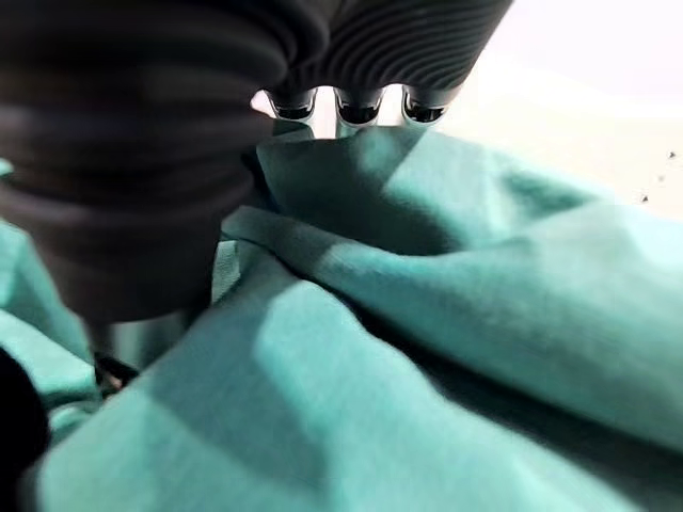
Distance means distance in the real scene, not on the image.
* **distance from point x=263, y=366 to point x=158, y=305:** 25 mm
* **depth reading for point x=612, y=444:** 66 mm
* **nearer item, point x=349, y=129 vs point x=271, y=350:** Point x=271, y=350
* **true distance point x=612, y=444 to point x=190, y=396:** 82 mm
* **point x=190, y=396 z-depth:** 62 mm
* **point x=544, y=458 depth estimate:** 62 mm
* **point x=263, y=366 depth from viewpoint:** 67 mm
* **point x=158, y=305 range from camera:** 70 mm
